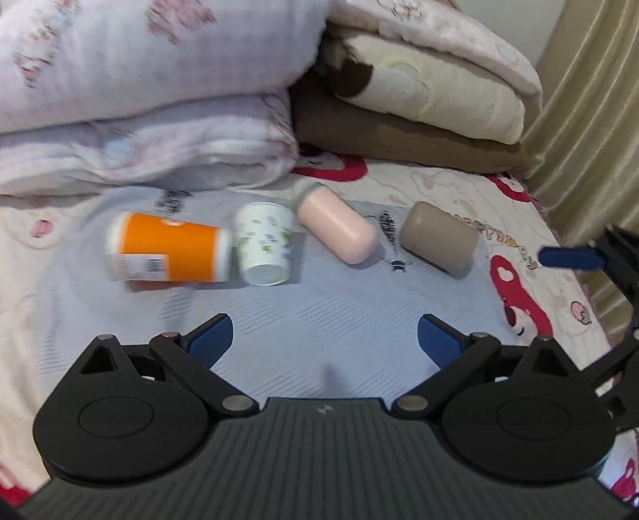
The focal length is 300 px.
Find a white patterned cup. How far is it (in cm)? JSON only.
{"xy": [266, 248], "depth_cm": 31.8}
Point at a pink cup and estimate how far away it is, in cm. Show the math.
Location: (340, 230)
Edge pixels: (304, 197), (370, 255)
Apparent span = sqrt((370 - 304)^2 + (255 - 197)^2) = 88 px
Physical span ≈ 11.4 cm
Distance from the camera = focal length * physical span / apparent span = 300 * 11.4 / 88 = 38.9 cm
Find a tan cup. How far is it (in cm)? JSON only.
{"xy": [437, 238], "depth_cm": 39.7}
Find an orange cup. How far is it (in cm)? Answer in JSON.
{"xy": [168, 252], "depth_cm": 27.5}
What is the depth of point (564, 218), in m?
0.85
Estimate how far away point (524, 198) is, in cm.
69.4
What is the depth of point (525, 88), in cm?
51.6
